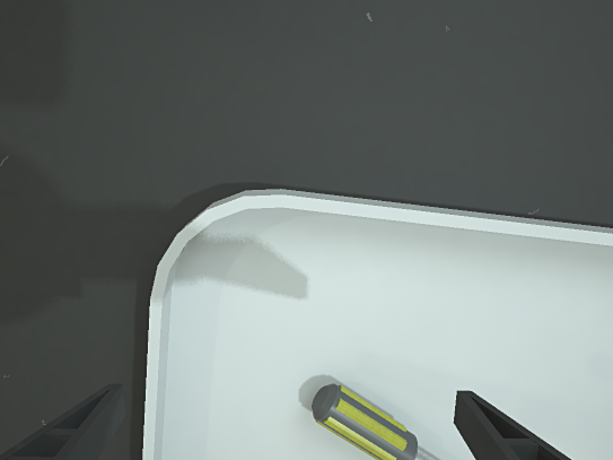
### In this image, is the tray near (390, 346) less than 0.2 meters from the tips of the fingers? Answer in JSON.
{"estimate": true}

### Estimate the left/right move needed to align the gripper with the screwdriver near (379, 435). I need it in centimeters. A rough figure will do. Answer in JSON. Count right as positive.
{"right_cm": 4}

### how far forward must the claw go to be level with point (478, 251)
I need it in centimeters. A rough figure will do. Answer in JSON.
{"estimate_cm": 9}

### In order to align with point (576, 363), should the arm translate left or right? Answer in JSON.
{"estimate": "right"}

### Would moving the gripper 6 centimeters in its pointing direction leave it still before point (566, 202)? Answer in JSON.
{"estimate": true}

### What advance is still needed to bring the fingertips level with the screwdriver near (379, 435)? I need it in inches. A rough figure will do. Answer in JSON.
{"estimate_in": 3}

